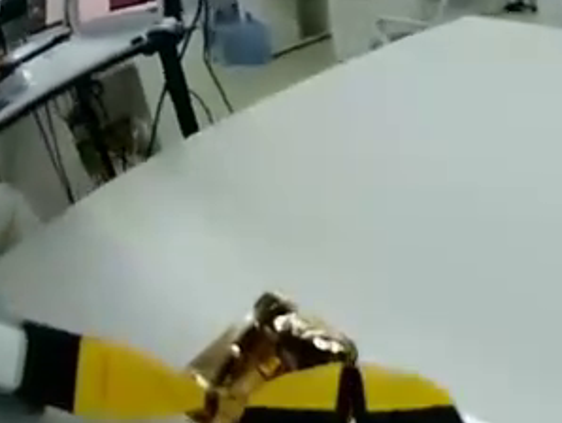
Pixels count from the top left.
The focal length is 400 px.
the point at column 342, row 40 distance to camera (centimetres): 265.4
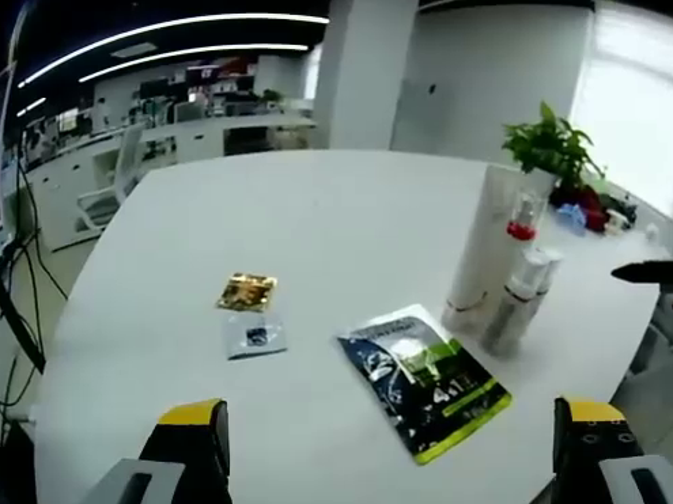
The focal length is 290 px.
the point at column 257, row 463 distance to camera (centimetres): 16.6
